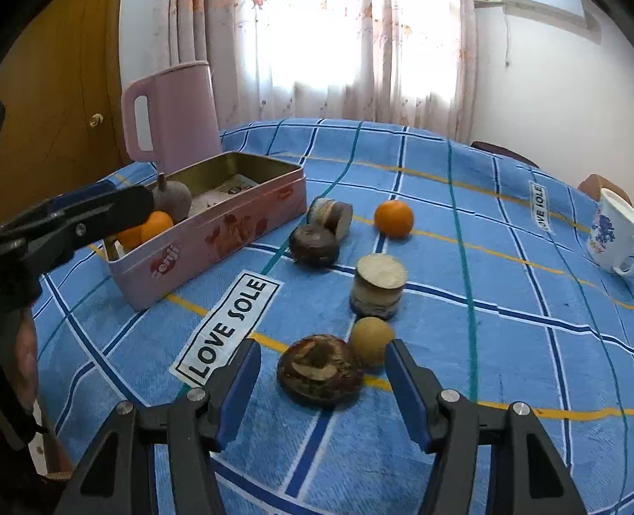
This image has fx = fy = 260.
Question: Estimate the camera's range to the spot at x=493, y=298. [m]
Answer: 0.164 m

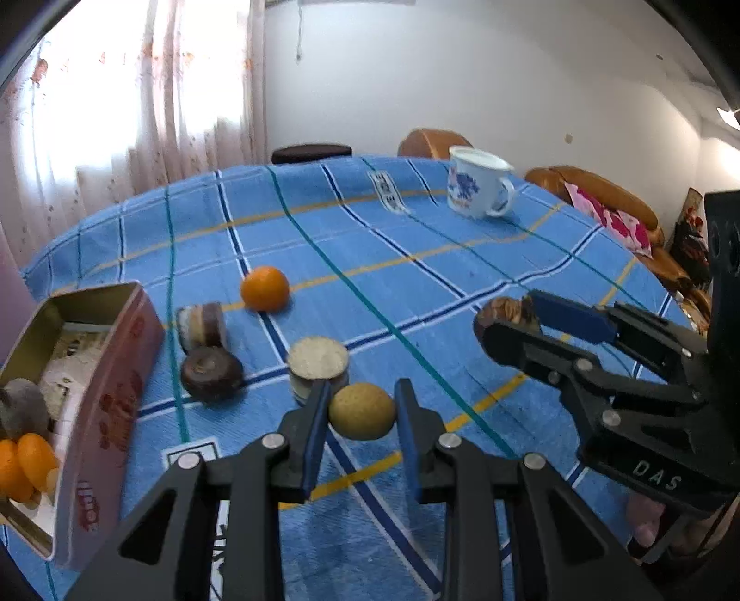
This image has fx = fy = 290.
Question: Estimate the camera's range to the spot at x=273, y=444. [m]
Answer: 0.075 m

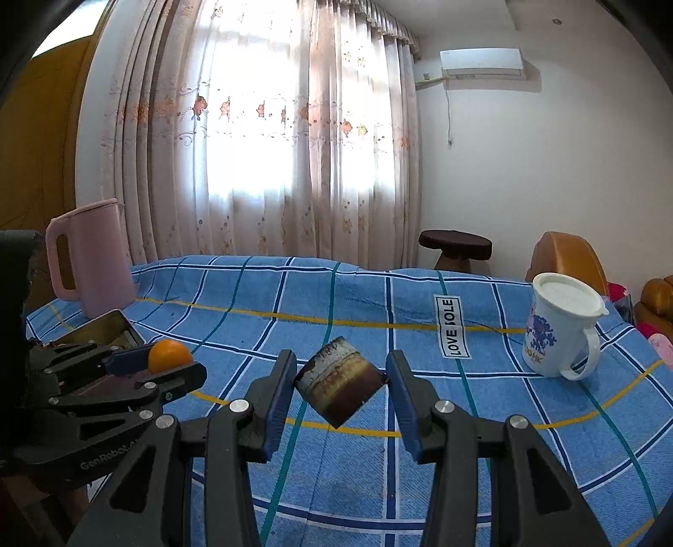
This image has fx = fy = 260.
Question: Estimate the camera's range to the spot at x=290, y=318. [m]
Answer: 0.340 m

